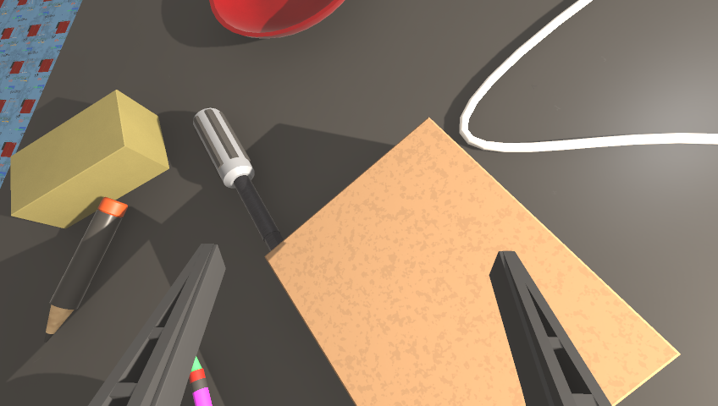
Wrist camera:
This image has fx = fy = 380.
The remaining forward travel before the fingers are even with the marker located at (85,263) is 80 mm.
The box located at (433,290) lies at roughly 142 mm from the camera.
Lining my fingers up with the block located at (87,161) takes a sideways move of 164 mm left.
The depth of the screwdriver is 215 mm.
With respect to the gripper tips, the lateral displacement of the marker located at (85,263) is 170 mm left.
